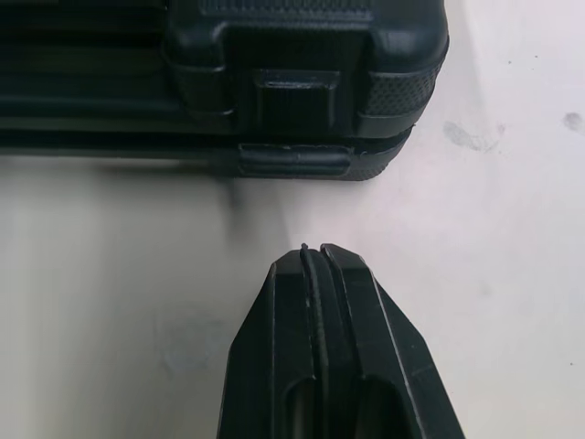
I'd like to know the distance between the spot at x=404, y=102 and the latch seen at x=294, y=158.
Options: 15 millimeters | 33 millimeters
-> 33 millimeters
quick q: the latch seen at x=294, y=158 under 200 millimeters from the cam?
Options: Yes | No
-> Yes
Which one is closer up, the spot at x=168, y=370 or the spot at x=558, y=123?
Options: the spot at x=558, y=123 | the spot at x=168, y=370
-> the spot at x=168, y=370
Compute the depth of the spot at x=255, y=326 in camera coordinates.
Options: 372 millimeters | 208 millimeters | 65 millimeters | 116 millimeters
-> 65 millimeters
